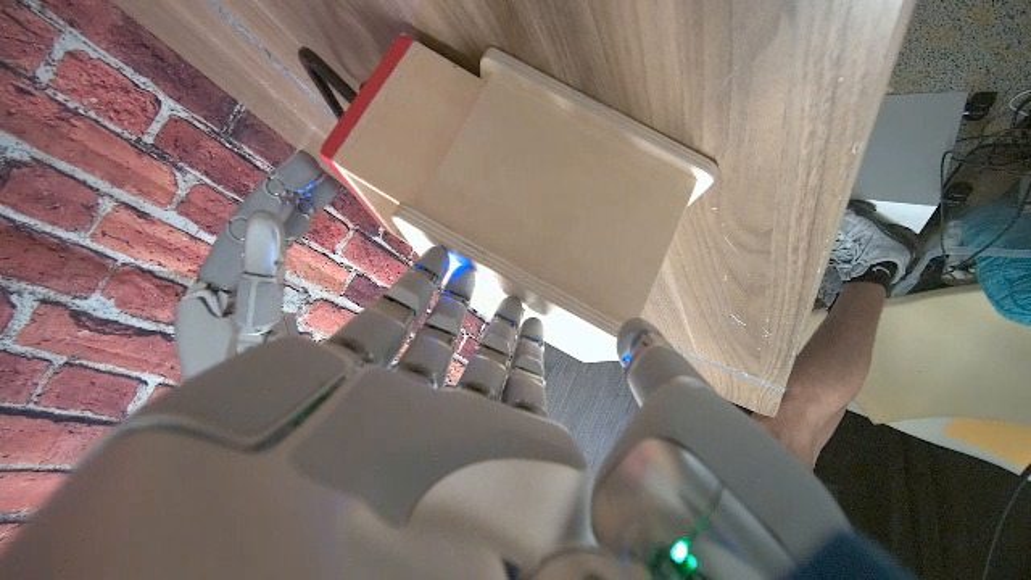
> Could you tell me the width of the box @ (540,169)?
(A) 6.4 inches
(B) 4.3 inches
(B)
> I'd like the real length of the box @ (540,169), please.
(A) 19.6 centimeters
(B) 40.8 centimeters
(A)
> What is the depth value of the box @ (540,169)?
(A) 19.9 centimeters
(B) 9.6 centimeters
(A)
